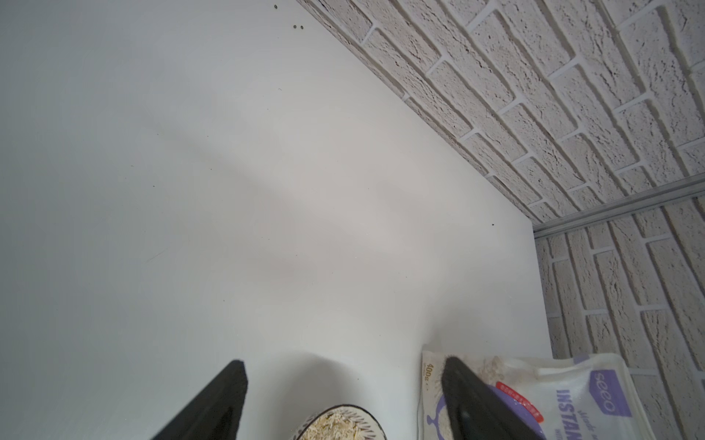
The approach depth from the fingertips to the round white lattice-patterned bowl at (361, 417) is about 6.6 cm.
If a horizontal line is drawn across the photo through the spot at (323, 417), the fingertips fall above it.
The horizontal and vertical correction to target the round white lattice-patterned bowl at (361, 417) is 1.2 cm to the right and 16.4 cm down.
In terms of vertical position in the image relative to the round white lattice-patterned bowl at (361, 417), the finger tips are further up.
